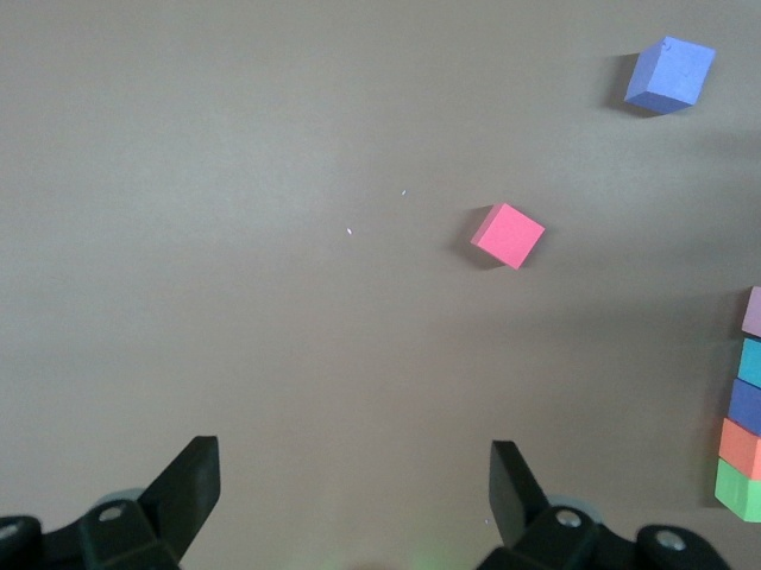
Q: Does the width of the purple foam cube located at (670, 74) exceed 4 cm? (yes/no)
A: Yes
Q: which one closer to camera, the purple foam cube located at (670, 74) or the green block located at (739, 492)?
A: The purple foam cube
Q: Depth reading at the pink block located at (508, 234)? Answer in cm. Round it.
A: 56 cm
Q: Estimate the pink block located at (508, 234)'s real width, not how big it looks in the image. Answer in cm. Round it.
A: 7 cm
